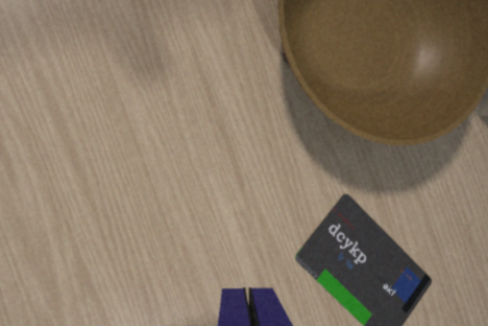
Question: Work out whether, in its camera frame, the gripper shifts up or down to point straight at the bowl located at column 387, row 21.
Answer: up

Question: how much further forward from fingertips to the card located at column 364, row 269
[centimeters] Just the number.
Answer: 12.2

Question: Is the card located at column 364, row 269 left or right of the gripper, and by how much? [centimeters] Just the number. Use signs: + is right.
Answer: 8.5

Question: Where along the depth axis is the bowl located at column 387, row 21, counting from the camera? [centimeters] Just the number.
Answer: 26.7

